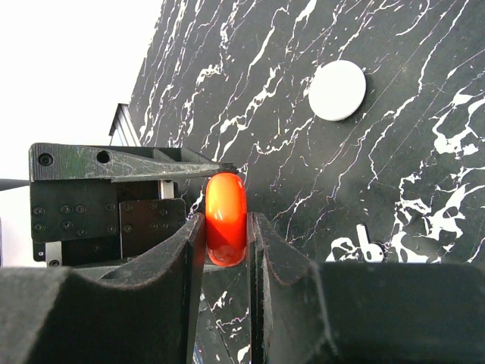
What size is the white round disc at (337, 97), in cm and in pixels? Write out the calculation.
Physical size ≈ 4.9 cm
Edge pixels: (337, 61), (337, 120)
Size in pixels = 120 - 61 = 59 px
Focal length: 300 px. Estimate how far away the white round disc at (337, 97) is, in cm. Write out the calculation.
Depth = focal length · physical size / size in pixels = 300 · 4.9 / 59 = 24.9 cm
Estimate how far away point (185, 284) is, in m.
0.086
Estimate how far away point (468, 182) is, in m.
0.186
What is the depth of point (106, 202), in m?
0.201
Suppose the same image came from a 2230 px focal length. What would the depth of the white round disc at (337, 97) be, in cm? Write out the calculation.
Depth = focal length · physical size / size in pixels = 2230 · 4.9 / 59 = 185.2 cm
